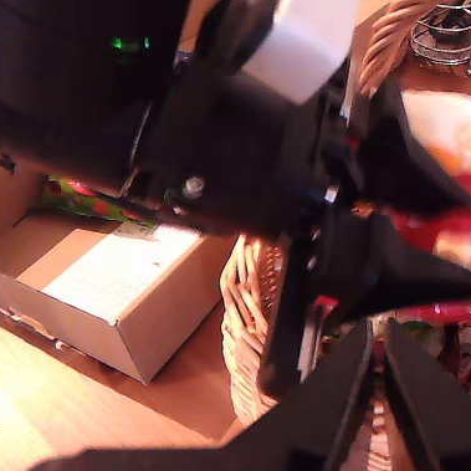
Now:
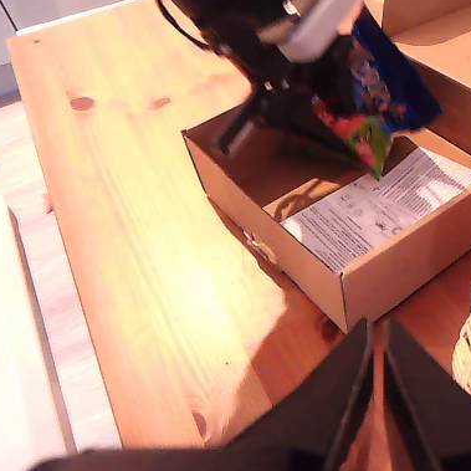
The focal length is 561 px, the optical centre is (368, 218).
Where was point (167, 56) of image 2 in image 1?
out of view
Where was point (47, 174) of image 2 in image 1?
out of view
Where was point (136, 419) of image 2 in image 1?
out of view
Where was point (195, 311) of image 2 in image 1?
out of view
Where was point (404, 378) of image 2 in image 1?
on the gripper
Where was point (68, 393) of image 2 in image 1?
out of view
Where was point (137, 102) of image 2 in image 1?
out of view
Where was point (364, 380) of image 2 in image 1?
on the gripper
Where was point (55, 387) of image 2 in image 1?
out of view
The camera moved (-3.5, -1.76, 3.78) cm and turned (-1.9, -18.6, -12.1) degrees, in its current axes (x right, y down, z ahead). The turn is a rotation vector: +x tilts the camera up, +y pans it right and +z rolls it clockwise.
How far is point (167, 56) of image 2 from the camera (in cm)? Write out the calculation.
Same point in image 1: out of view, so can't triangulate
Estimated depth ~ 65.2 cm
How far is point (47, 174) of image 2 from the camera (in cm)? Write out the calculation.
Same point in image 1: out of view, so can't triangulate
Estimated depth ~ 52.1 cm
